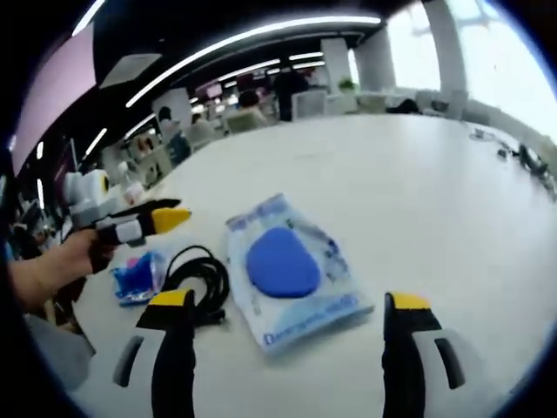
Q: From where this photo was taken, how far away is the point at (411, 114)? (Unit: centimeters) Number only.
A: 170.8
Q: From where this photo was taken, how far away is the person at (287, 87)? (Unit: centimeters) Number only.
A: 214.0
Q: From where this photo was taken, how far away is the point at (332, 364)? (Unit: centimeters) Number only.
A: 11.4
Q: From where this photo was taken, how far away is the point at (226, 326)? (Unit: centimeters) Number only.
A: 16.3
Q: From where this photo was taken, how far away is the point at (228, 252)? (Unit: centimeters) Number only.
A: 23.1
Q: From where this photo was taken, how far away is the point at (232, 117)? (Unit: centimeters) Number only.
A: 207.7
